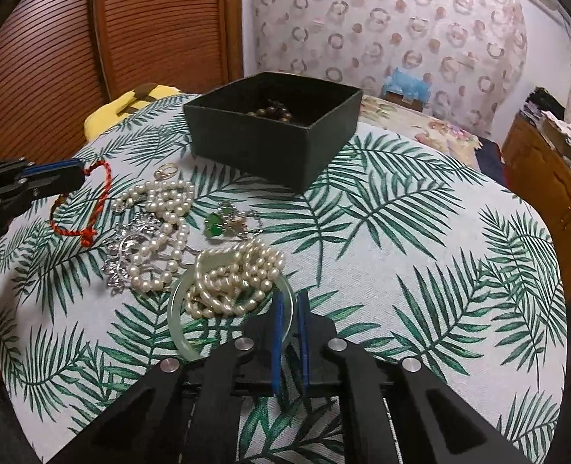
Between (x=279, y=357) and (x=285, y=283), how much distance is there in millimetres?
59

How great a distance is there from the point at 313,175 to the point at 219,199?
0.248 feet

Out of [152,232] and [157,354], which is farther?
[152,232]

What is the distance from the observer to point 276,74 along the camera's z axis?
23.9cm

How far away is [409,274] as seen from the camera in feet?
0.455

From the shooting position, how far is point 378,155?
0.730 feet

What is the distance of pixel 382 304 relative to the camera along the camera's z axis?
0.416 feet

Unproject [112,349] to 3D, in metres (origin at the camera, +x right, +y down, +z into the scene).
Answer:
(-0.107, 0.071, 0.104)

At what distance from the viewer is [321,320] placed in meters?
0.092

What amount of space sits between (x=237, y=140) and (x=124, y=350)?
17.1cm

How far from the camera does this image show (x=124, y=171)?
0.713 feet

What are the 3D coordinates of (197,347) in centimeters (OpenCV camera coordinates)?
(-4.8, 6.2, 11.1)

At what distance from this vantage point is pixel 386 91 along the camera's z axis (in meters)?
1.481

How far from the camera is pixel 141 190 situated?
18.7cm

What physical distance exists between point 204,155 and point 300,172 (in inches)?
4.25

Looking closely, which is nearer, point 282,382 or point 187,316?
point 282,382

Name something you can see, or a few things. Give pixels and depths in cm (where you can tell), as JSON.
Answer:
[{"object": "silver brooch", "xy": [128, 248], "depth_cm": 14.0}, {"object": "pearl necklace", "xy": [163, 206]}, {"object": "pale green jade bangle", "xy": [174, 318]}, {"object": "pearl bracelet", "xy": [236, 283]}]

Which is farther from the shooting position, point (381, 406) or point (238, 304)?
point (238, 304)
